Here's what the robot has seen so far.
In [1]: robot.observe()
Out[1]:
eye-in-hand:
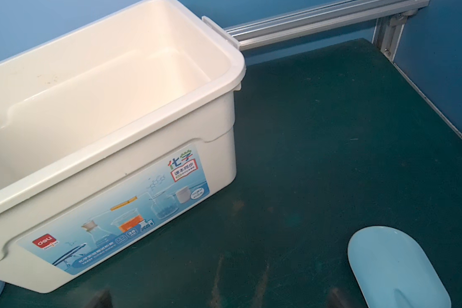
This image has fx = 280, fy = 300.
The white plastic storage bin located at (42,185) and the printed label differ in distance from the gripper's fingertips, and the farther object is the printed label.
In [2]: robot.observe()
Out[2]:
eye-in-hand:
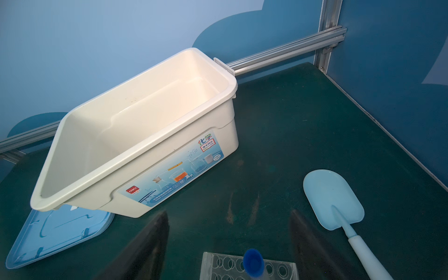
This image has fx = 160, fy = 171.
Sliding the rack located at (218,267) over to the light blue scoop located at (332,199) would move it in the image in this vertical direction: up.
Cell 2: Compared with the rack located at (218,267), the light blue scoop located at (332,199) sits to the right in the photo.
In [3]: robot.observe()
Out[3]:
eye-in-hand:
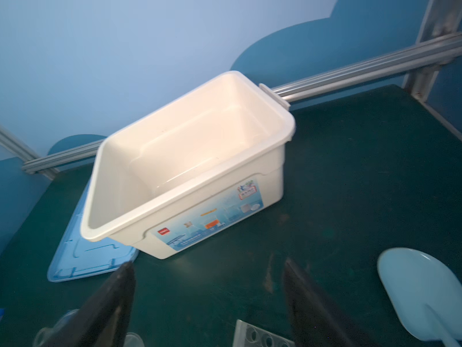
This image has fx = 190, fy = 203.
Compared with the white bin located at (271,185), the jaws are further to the left in the image.
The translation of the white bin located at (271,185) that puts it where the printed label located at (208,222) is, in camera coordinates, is 104 mm to the left, 61 mm down and 13 mm forward.
